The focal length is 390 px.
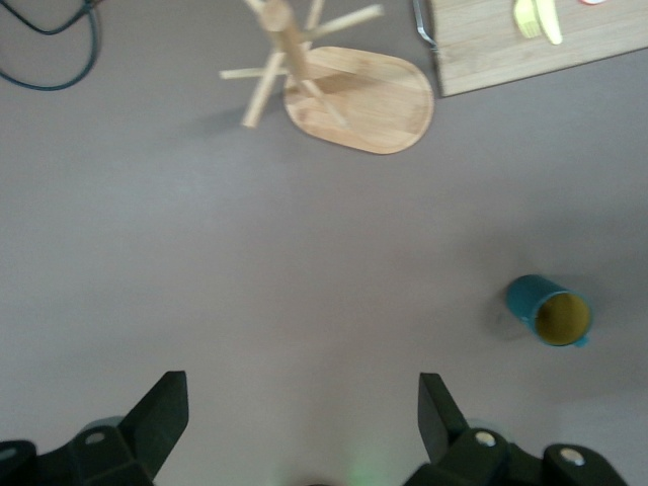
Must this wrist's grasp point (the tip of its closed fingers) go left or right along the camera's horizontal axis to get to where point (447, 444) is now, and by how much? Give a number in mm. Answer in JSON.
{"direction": "right", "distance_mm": 45}

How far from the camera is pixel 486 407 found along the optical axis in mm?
670

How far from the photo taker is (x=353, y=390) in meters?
0.674

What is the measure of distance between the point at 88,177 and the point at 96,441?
0.635 metres

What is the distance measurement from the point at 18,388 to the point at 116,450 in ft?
2.651

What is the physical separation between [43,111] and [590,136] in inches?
33.08

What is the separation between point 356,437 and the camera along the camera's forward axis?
0.692m

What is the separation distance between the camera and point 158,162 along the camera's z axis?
2.025 feet

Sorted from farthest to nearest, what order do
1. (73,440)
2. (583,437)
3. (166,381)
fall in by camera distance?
1. (583,437)
2. (166,381)
3. (73,440)

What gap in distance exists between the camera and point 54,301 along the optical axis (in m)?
0.669

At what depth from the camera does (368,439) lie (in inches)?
27.23

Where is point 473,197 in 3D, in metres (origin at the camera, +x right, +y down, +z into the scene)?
(0.226, -0.076, 0.605)

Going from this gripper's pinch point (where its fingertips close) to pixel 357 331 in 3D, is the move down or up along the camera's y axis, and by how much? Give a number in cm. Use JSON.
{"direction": "down", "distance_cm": 7.8}

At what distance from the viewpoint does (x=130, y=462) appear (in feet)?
0.304

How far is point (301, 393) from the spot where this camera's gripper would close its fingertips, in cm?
55.1

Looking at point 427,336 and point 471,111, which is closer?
point 471,111

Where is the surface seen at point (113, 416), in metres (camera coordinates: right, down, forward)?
(-0.387, 0.307, 0.705)

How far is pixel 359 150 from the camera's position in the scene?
23.60 inches

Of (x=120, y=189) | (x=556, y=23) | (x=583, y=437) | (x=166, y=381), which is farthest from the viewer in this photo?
(x=583, y=437)

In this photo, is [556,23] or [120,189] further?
[120,189]

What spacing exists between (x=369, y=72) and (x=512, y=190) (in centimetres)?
28.2

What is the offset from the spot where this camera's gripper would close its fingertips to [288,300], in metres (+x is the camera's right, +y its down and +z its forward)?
(-0.054, 0.025, 0.484)

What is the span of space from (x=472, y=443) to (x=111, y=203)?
2.192 feet

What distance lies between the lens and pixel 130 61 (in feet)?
1.938

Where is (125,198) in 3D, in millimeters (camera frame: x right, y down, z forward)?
(-326, -78, 630)

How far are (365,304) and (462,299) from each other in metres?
0.158

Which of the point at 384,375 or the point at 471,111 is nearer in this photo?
the point at 471,111
